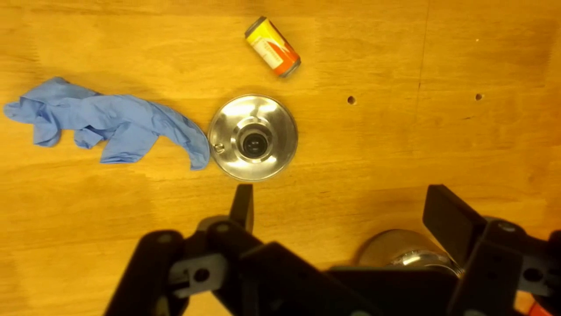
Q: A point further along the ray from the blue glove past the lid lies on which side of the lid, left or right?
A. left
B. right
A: B
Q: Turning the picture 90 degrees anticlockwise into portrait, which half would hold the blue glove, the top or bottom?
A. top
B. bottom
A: B
